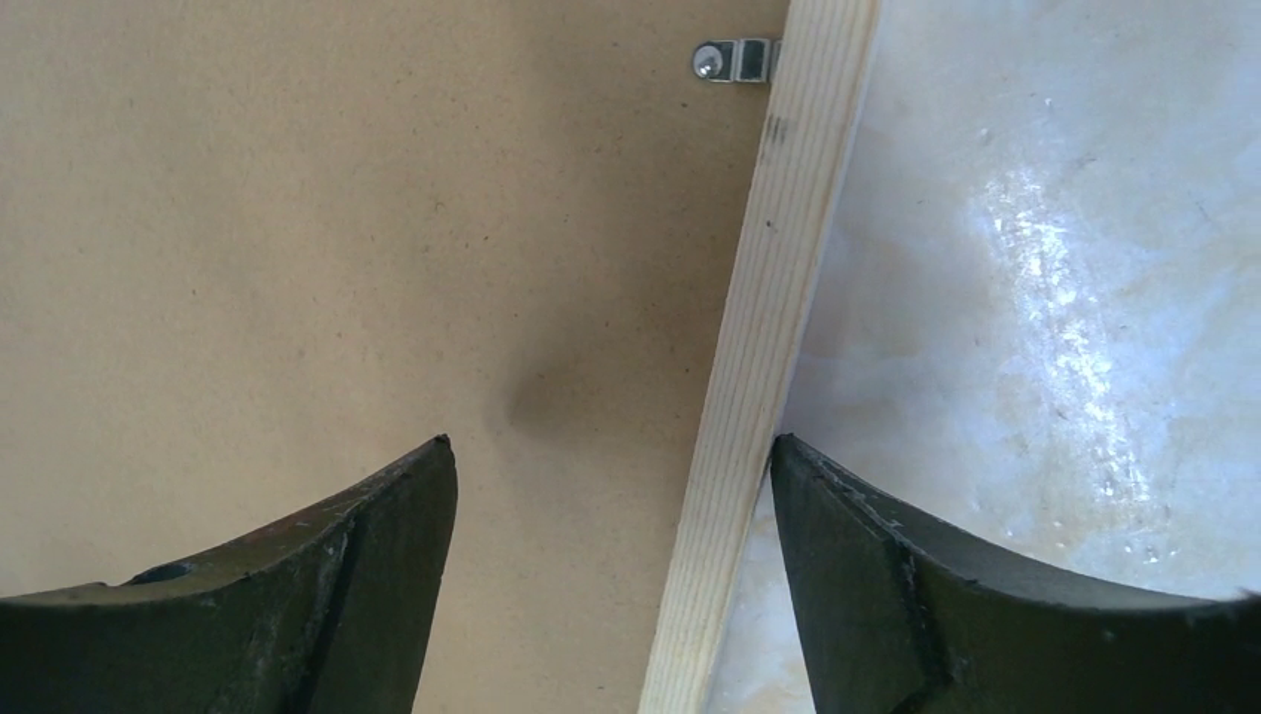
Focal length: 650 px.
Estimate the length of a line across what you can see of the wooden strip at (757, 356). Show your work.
True size ≈ 1.7 cm
Endpoints: (717, 347), (793, 364)
Size in the image = √((793 − 717)² + (364 − 347)²) = 78 px
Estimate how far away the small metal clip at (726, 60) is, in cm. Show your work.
True size ≈ 1.8 cm
Endpoints: (693, 60), (776, 60)
Size in the image = 776 − 693 = 83 px
Distance from the camera = focal length × true size / size in the image = 650 × 1.8 / 83 = 14.1 cm
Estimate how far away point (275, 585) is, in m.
0.07
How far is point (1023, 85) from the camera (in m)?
0.12
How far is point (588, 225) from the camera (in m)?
0.15
